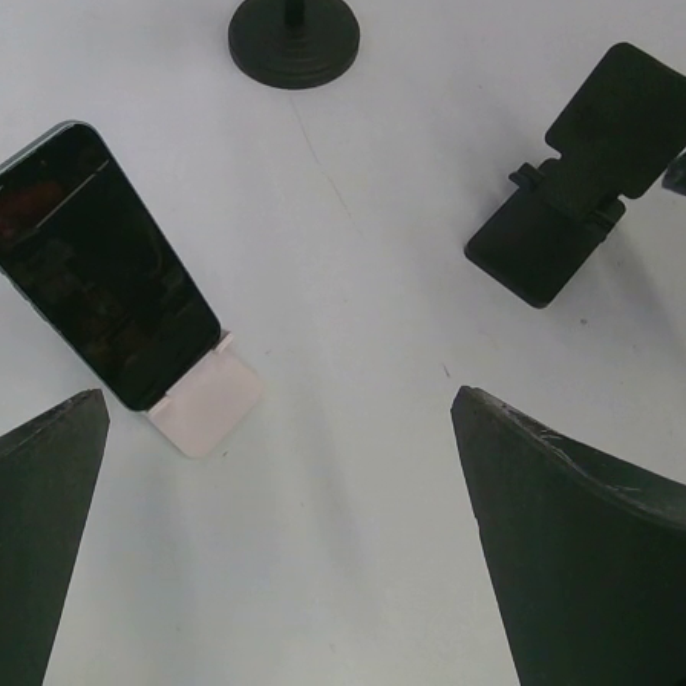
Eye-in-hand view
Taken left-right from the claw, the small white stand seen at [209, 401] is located 47 mm left.
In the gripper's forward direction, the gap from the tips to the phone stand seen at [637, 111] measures 233 mm.
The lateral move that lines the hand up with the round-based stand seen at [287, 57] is 3 mm right.
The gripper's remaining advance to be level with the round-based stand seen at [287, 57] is 399 mm.
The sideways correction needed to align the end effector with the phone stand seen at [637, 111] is 207 mm right.
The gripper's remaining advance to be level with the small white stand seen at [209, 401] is 123 mm.
